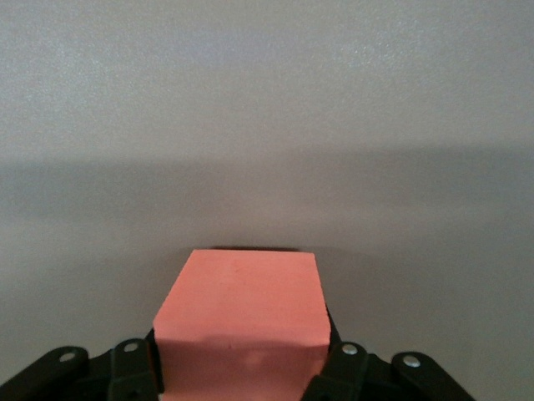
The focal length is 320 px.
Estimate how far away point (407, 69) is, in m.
0.154
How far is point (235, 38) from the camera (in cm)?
14.9
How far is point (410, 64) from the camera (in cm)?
15.4
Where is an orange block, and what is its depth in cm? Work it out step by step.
Location: (242, 325)
Opposite edges: (153, 325), (329, 325)
Apparent size = 329 - 153 = 176 px
Physical size ~ 6.1 cm
Depth = focal length * physical size / apparent size = 320 * 6.1 / 176 = 11.1 cm
